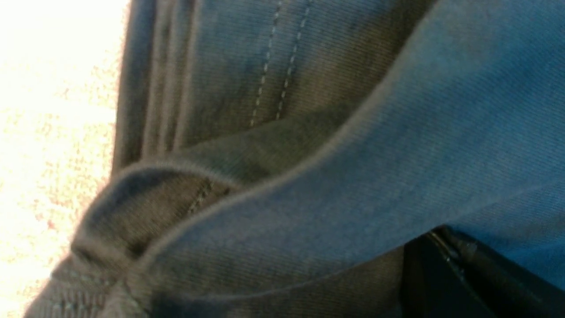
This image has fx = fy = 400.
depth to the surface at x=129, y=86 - 8 cm
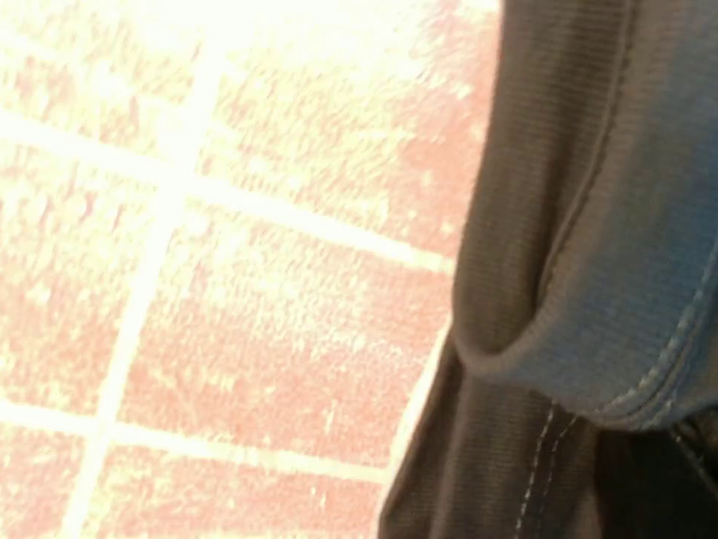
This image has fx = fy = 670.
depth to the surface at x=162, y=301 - 10 cm
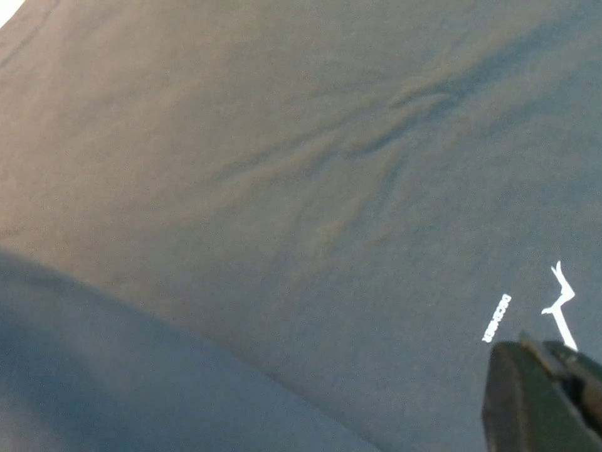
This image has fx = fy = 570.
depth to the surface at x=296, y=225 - 35 cm
